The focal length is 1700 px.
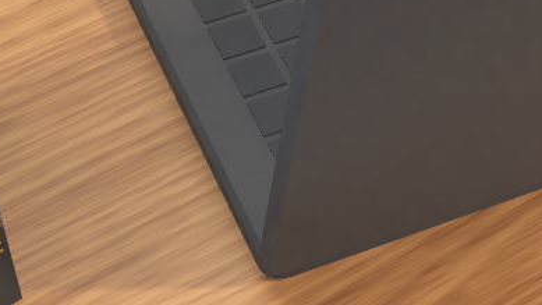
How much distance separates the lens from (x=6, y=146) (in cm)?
58.8

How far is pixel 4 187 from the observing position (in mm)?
577

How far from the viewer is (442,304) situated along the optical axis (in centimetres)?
54.0

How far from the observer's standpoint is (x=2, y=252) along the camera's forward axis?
52.5 centimetres

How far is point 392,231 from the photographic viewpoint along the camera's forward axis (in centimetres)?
54.7

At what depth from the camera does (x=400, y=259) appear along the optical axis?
55.2 cm
